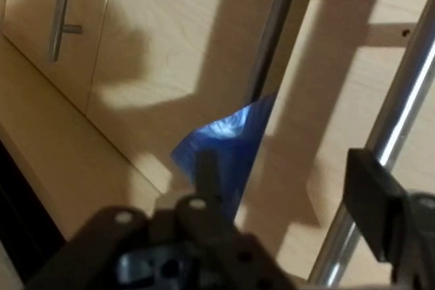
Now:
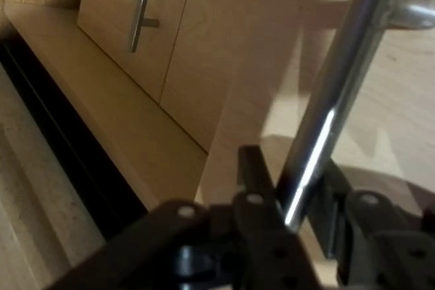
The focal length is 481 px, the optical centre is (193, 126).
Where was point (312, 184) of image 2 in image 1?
moved
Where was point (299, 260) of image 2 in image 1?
on the gripper
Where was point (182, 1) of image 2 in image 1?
[103, 5]
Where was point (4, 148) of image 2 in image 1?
out of view
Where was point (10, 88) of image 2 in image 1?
out of view
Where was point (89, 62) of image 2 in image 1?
[11, 73]
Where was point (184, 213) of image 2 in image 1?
on the gripper
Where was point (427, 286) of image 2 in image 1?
on the gripper
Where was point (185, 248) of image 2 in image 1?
on the gripper
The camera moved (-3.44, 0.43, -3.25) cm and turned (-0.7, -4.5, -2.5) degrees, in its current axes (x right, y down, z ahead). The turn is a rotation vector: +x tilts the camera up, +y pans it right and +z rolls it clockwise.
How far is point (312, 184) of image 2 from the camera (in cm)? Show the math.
Match in image 1: it moved, so can't triangulate
Depth by eye: about 14.8 cm
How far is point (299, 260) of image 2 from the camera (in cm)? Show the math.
Match in image 1: it moves with the camera, so can't triangulate
Depth by eye: about 9.5 cm
